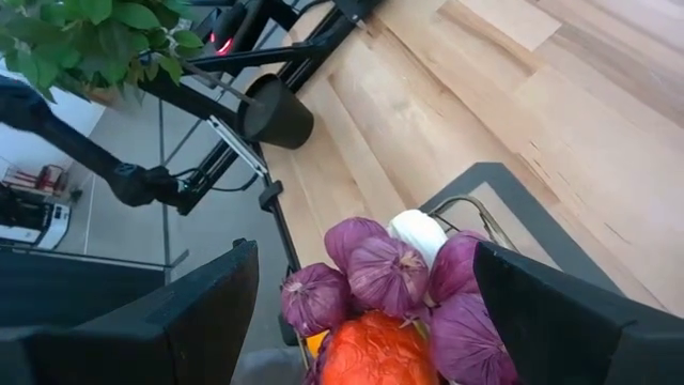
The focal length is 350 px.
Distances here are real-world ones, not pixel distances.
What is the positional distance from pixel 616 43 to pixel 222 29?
29.20 inches

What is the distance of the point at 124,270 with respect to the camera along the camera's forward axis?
2.15 metres

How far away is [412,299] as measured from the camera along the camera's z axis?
0.675ft

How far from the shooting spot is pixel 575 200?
13.31 inches

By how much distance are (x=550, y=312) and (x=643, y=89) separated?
14.85 inches

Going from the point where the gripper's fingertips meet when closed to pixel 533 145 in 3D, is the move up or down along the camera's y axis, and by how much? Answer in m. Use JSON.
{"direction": "up", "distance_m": 0.073}

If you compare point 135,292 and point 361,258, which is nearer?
point 361,258

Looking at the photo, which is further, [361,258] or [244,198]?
[244,198]

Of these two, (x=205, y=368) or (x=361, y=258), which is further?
(x=361, y=258)

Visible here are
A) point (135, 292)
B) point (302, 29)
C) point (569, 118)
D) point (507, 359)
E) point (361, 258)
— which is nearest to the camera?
point (507, 359)

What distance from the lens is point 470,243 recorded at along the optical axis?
0.20 meters

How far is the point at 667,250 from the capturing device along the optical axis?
0.938 ft

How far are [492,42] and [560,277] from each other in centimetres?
45.6

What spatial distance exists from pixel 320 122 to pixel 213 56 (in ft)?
0.71

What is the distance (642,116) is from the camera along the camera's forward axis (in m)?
0.32

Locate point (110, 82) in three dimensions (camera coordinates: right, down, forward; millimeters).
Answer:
(-249, -123, 372)

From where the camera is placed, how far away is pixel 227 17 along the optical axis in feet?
2.62

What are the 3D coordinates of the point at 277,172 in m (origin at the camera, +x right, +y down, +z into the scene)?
(-0.118, -0.044, 0.656)

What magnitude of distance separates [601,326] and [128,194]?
2.706ft

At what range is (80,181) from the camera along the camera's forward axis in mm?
4440

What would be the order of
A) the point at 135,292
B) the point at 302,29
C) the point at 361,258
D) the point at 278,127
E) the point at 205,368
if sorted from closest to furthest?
the point at 205,368 < the point at 361,258 < the point at 278,127 < the point at 302,29 < the point at 135,292

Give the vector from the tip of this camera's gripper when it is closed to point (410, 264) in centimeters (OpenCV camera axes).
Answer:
(3.1, 2.2, 9.6)

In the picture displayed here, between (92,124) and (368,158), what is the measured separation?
4893mm

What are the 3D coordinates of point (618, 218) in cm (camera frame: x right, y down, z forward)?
(25.4, 2.1, 31.2)

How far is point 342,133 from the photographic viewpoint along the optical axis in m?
0.57

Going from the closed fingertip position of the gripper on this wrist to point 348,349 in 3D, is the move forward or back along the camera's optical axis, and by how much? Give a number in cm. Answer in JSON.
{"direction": "forward", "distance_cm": 10.4}

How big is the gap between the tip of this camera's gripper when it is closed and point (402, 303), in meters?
0.11
